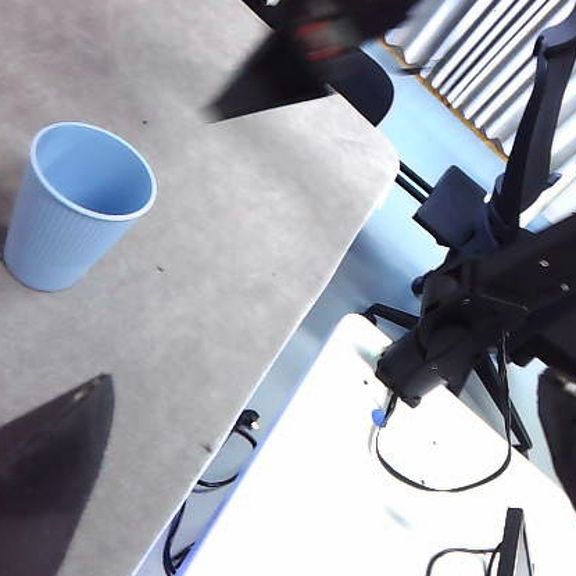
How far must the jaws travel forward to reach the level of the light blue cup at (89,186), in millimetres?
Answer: 334
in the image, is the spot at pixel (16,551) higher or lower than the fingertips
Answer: lower
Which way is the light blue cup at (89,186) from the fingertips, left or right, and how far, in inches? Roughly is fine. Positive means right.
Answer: -7
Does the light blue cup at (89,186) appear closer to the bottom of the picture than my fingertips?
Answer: no
